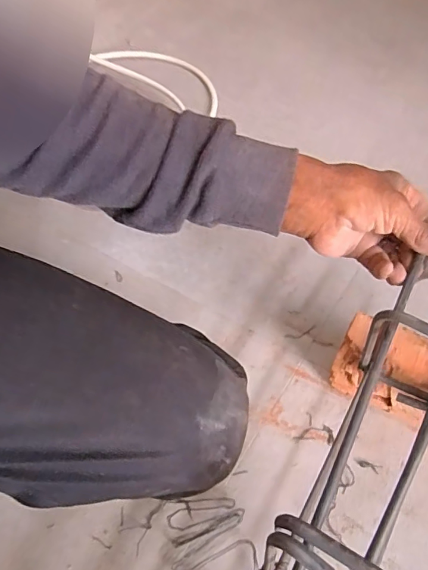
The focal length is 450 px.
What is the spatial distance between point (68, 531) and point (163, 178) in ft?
1.131

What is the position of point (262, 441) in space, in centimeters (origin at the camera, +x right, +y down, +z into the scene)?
(5.5, 17.5, 47.3)

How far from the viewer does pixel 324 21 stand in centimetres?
92.6

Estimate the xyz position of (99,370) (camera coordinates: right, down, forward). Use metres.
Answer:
(-0.072, 0.060, 0.307)

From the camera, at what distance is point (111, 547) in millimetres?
424

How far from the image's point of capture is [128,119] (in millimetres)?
335

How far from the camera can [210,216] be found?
35.6 centimetres

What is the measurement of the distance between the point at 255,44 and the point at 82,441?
84.3cm

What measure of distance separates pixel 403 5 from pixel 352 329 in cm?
80.3

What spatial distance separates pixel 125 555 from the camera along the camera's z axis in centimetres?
41.8

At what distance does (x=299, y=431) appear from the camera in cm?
47.2

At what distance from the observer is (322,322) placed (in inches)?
21.69

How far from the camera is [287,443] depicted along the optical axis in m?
0.467

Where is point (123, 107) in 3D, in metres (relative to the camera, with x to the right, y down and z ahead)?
(-0.055, -0.112, 0.338)

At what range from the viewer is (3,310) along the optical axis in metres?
0.310
